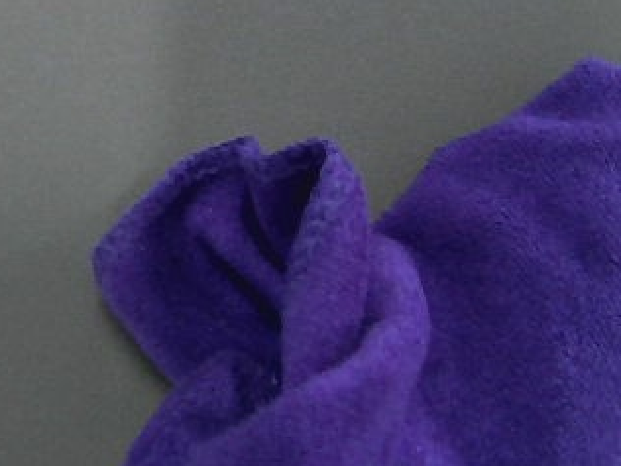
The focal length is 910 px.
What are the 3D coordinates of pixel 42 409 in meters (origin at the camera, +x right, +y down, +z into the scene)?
(-0.058, 0.038, 0.195)

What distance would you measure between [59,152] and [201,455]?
80 millimetres

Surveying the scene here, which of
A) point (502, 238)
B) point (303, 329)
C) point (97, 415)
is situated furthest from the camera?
point (97, 415)

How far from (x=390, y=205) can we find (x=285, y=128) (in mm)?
29

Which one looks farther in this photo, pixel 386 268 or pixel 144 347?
pixel 144 347

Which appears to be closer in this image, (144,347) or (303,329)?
(303,329)

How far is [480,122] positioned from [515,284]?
0.047 meters

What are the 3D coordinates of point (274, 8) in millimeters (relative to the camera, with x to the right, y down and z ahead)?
(-8, -49, 197)

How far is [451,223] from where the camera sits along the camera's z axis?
0.180m

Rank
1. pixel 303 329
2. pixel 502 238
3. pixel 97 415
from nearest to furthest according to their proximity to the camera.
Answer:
1. pixel 303 329
2. pixel 502 238
3. pixel 97 415

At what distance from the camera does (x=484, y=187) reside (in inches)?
7.07

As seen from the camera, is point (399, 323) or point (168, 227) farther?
point (168, 227)

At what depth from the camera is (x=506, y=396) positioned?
0.551ft

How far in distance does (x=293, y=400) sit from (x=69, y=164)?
8.5cm

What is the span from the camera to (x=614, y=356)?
0.169m

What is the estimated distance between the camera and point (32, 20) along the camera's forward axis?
0.627 feet

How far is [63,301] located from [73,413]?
24mm

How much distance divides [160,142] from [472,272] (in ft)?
0.235

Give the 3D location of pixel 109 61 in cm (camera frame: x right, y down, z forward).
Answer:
(-4.4, -3.7, 19.4)

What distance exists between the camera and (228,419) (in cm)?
17.4

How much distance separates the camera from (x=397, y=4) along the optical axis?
0.659 ft

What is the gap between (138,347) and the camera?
0.197 meters

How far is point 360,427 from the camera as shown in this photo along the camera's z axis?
0.460 ft
